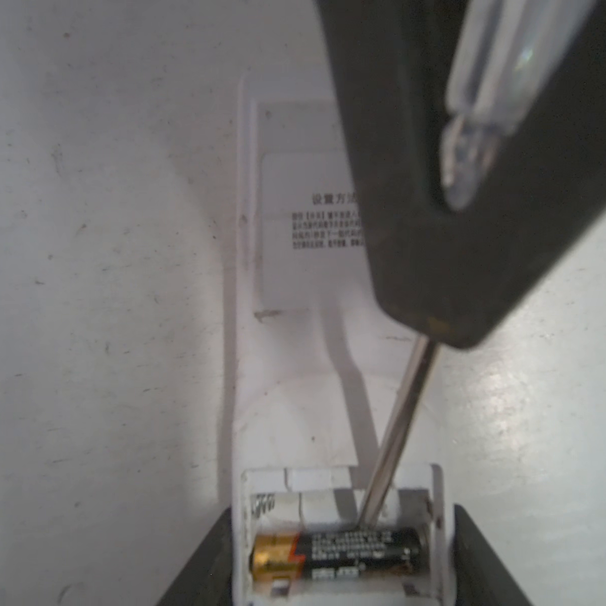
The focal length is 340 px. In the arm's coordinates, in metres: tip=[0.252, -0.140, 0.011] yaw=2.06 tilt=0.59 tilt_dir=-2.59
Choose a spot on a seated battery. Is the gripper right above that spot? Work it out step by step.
Seated battery: pixel (337, 556)
Spot straight below the gripper: (332, 529)
Gap right in the picture ≈ 0.001 m
Gap up in the picture ≈ 0.002 m
Picture right, in the arm's axes = (cos(yaw), sin(yaw)) = (cos(2.06), sin(2.06)) = (-0.470, 0.883)
Picture up, in the arm's axes = (-sin(yaw), cos(yaw)) = (-0.883, -0.470)
Move = gap right · picture right + gap up · picture up = 0.001 · (-0.470, 0.883) + 0.002 · (-0.883, -0.470) = (-0.002, 0.000) m
Goal = tip + move = (0.252, -0.140) + (-0.002, 0.000) = (0.250, -0.140) m
Length of the move = √((-0.002)² + 0.000²) = 0.002 m
Lined up (within 0.02 m)? 0.002 < 0.02, so yes
